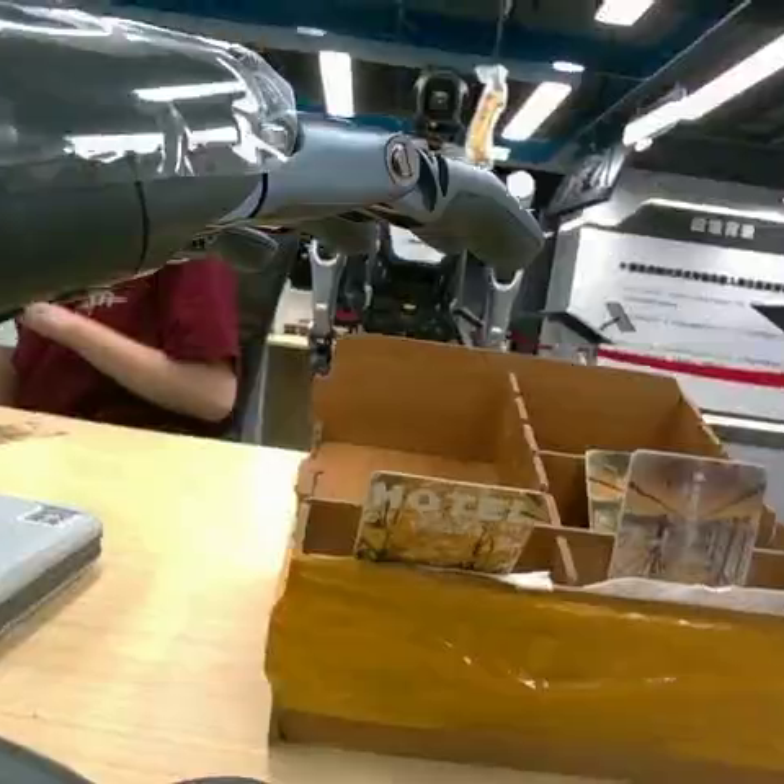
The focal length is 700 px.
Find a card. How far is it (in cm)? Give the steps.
Position in the image: (693, 497)
Edge pixels: (622, 512), (756, 529)
Size in pixels = √((756 - 622)² + (529 - 512)²) = 135 px
Physical size ≈ 5.2 cm
Distance = focal length · physical size / size in pixels = 700 · 5.2 / 135 = 27.0 cm
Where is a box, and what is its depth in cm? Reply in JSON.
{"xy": [443, 665], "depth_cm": 24.1}
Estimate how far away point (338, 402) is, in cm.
37.7
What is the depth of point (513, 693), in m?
0.244
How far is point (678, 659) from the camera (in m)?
0.243
